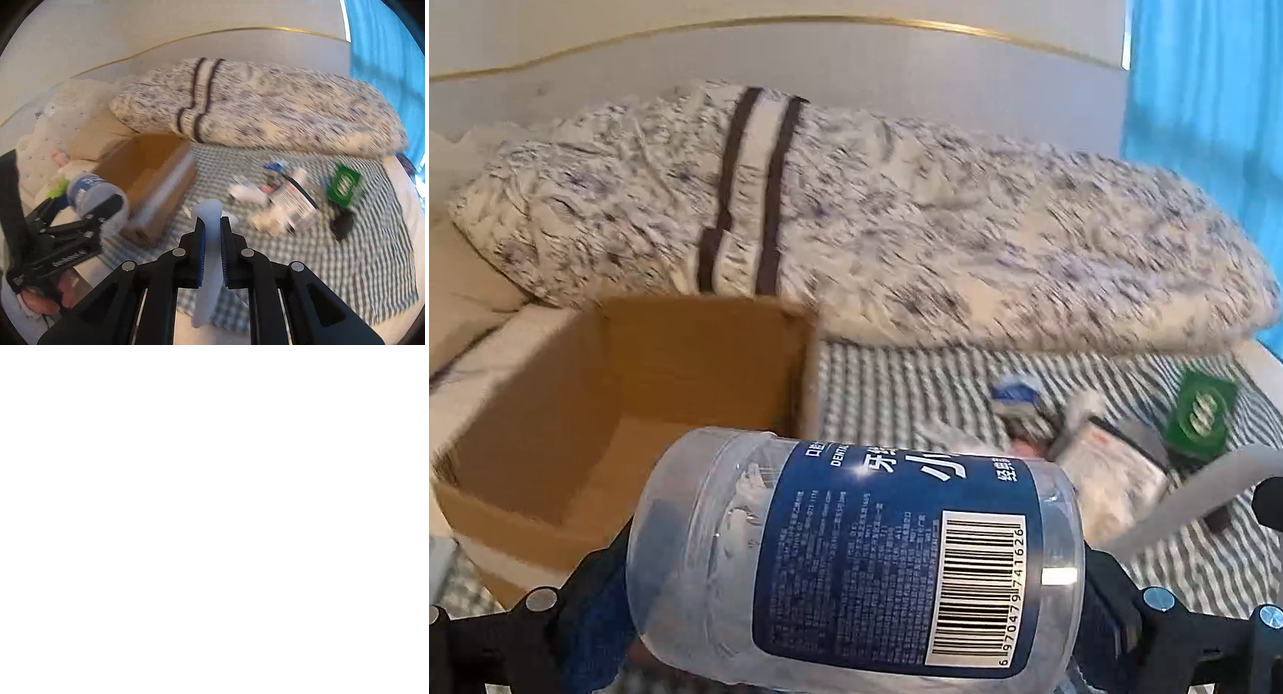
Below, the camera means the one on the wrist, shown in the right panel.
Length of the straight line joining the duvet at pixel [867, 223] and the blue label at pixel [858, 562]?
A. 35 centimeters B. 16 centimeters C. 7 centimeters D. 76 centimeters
D
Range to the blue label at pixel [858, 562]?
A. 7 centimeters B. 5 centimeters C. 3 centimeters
A
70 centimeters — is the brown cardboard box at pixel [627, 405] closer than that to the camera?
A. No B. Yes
B
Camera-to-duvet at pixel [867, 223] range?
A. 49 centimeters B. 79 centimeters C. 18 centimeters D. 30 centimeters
B
